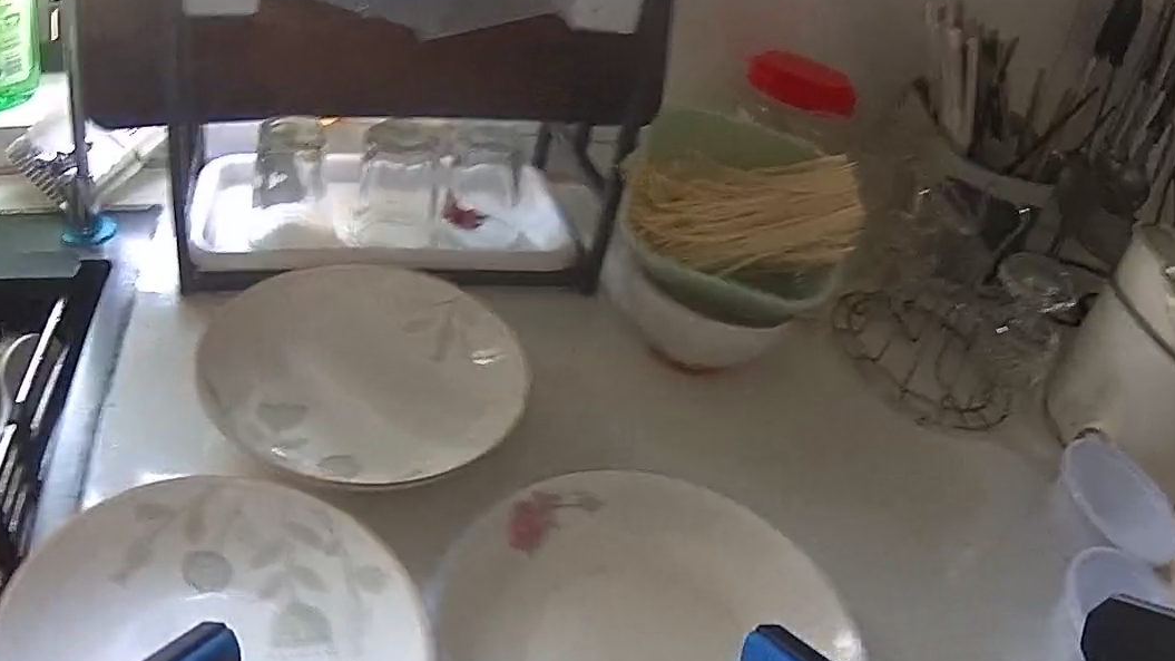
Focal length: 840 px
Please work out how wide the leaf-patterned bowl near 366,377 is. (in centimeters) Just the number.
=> 18.3
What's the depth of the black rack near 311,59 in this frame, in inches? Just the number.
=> 19.3
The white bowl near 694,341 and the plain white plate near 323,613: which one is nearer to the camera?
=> plain white plate
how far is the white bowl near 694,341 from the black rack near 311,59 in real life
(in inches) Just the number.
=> 12.0
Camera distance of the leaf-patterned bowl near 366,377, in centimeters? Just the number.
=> 49.5
